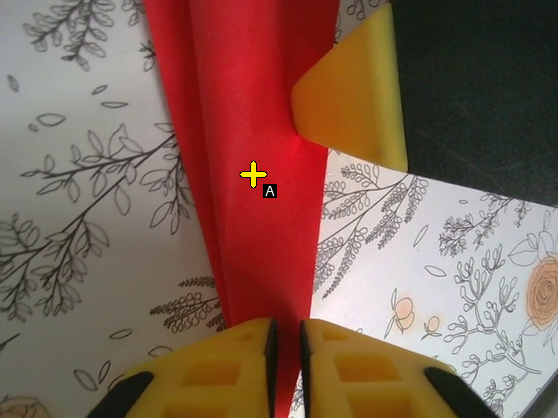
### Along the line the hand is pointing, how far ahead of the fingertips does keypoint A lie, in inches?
About 0.8 inches.

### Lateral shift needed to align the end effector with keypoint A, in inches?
0.4 inches left.

